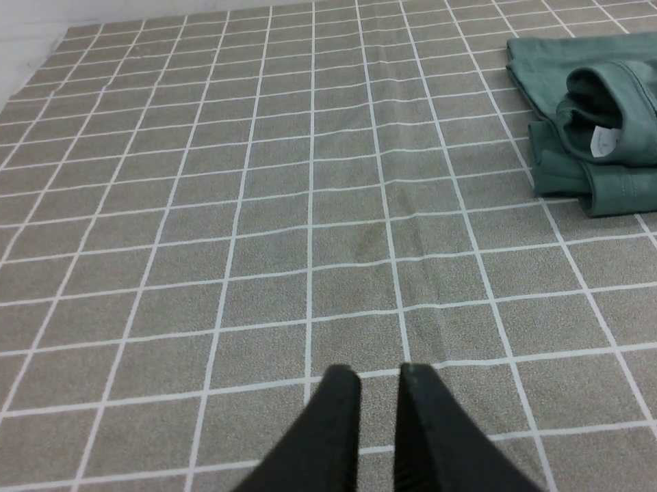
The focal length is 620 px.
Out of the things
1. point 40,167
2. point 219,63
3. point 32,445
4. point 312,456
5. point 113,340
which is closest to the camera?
point 312,456

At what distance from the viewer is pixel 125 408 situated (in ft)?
0.958

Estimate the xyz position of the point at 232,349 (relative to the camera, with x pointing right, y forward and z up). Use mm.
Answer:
(-48, 311, -52)

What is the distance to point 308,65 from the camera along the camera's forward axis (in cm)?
57.9

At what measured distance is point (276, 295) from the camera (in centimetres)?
33.8

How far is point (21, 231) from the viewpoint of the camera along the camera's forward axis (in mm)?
417

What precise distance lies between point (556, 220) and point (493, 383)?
0.128 m

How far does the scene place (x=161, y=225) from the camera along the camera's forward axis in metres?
0.403

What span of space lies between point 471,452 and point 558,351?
219 millimetres

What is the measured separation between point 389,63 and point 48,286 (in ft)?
1.131

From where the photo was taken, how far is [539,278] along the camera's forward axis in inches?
12.64

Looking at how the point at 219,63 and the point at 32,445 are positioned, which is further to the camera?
the point at 219,63

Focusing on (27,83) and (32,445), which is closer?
(32,445)

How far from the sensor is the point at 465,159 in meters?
0.421

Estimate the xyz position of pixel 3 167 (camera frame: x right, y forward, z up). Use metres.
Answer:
(-0.247, 0.489, 0.059)

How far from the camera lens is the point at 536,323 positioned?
29.7 cm

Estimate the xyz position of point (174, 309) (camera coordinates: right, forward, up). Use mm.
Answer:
(-83, 340, -34)

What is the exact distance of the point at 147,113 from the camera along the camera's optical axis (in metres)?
0.536

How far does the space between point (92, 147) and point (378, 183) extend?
237mm

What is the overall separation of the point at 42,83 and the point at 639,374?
1.898ft

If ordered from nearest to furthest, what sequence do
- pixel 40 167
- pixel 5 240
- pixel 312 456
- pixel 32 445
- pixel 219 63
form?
pixel 312 456 < pixel 32 445 < pixel 5 240 < pixel 40 167 < pixel 219 63

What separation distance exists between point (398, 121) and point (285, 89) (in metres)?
0.121

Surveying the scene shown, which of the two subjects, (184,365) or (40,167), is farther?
(40,167)
